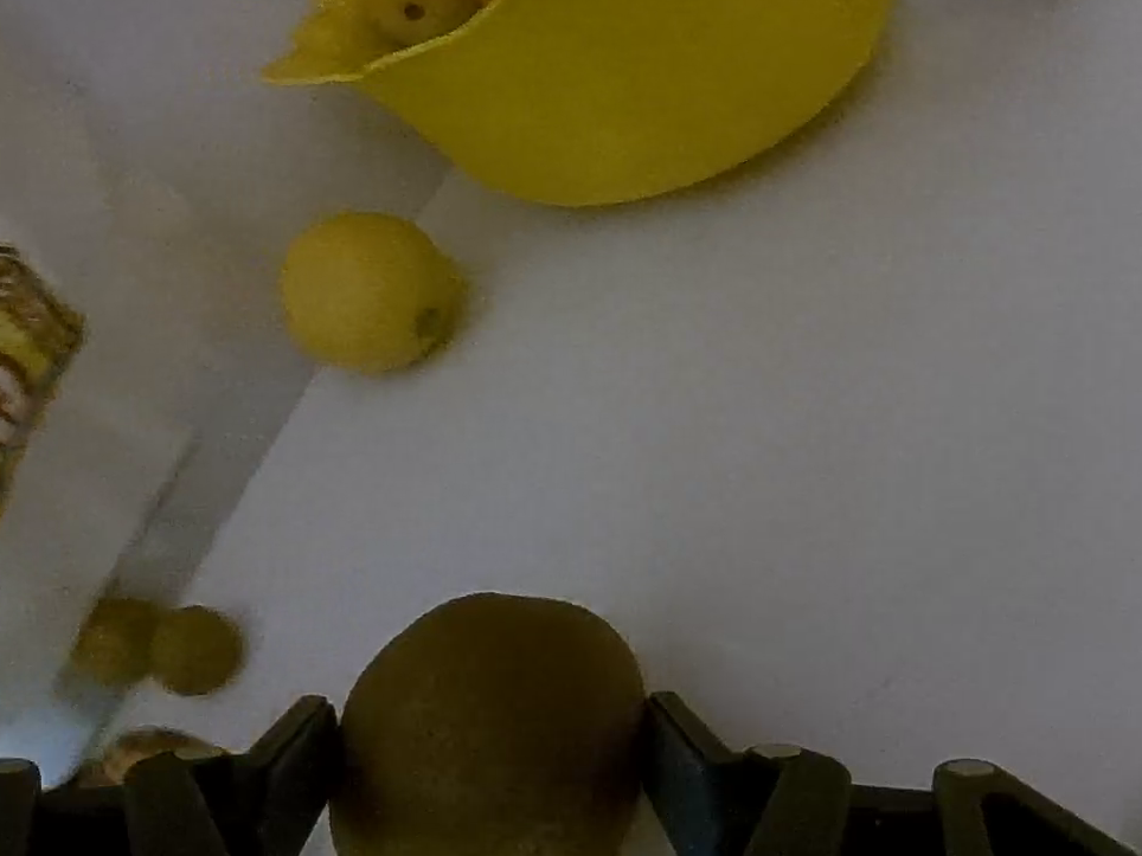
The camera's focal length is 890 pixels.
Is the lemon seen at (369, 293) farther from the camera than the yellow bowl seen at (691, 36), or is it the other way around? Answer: the lemon
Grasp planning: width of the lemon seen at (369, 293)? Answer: 6.2cm
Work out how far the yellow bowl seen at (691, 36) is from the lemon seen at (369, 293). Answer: 13.0cm
